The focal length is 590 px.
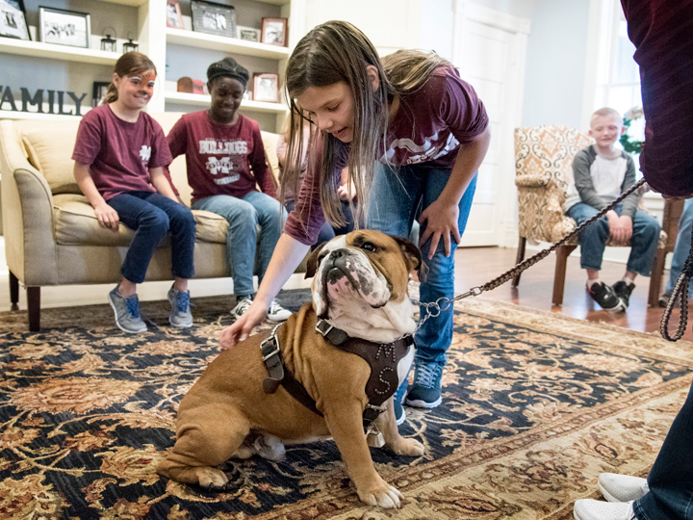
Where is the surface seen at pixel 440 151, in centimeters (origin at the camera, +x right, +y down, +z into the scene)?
(25, -29, 156)

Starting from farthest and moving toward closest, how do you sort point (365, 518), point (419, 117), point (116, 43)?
1. point (116, 43)
2. point (419, 117)
3. point (365, 518)

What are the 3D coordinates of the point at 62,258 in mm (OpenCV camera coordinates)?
(-1226, -7, 2578)

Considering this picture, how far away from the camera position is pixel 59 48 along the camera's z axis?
160 inches

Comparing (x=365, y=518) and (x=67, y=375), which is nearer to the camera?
(x=365, y=518)

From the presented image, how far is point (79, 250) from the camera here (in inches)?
103

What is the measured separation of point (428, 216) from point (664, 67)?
81cm

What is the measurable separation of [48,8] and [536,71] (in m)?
4.97

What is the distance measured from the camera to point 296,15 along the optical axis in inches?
193

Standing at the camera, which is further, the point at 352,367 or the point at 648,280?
the point at 648,280

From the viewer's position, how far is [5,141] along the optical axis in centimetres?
280

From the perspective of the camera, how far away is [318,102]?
1.25m

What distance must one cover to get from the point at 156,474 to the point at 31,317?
1.50 meters

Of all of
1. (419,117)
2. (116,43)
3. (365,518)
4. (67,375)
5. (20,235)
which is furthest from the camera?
(116,43)

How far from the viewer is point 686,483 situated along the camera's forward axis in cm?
89

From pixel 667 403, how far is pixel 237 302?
1.96 m

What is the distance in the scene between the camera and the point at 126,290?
262 centimetres

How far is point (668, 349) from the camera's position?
2553 millimetres

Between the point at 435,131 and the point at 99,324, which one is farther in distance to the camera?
the point at 99,324

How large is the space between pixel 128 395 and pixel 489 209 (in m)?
5.49

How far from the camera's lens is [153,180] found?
2.97 m

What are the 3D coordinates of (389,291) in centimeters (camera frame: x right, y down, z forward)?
(9, 6, 121)

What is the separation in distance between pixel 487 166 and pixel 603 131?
2.80 metres
